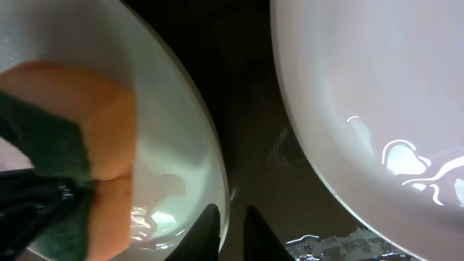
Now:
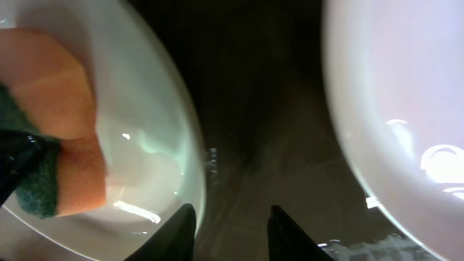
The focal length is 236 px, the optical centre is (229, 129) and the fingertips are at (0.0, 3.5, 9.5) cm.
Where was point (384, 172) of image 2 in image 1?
[346, 168]
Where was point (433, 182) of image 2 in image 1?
[393, 175]
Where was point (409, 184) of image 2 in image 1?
[370, 178]
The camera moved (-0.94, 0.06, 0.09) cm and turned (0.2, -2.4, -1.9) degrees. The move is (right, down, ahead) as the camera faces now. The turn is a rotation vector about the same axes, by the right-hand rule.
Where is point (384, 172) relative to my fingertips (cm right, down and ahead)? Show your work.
In image 1: (346, 168)
Lens distortion: small
Corrected for the turn = (346, 168) rotated by (-0.2, 2.4, 1.9) degrees = (357, 174)
Parallax in x = 357 − 384 = -27 px
Pixels from centre = 357 − 229 = 128 px
Depth = (focal length × move right − pixels from centre × move ahead) / parallax = (236 × (-0.94) − 128 × 0.09) / (-27) = (-221.84 − 11.52) / (-27) = -233.36 / (-27) = 8.6 cm
Right of the camera = (x − centre x) × depth / focal length = (384 − 229) × 8.6 / 236 = 5.6 cm
Down from the camera = (y − centre y) × depth / focal length = (172 − 129) × 8.6 / 236 = 1.6 cm
From the fingertips = (right, down, depth) − fingertips = (5.6, 1.6, 8.6) − (0.0, 3.5, 9.5) = (5.6, -1.9, -0.9) cm
Between the fingers? no
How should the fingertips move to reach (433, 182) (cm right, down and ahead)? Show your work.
In image 1: (393, 175)
Lens distortion: small
Corrected for the turn = (393, 175) rotated by (-0.2, 2.4, 1.9) degrees = (407, 183)
Parallax in x = 407 − 433 = -26 px
Pixels from centre = 407 − 229 = 178 px
Depth = (focal length × move right − pixels from centre × move ahead) / parallax = (236 × (-0.94) − 178 × 0.09) / (-26) = (-221.84 − 16.02) / (-26) = -237.86 / (-26) = 9.1 cm
Right of the camera = (x − centre x) × depth / focal length = (433 − 229) × 9.1 / 236 = 7.9 cm
Down from the camera = (y − centre y) × depth / focal length = (182 − 129) × 9.1 / 236 = 2.0 cm
From the fingertips = (right, down, depth) − fingertips = (7.9, 2.0, 9.1) − (0.0, 3.5, 9.5) = (7.9, -1.5, -0.4) cm
Between the fingers? no
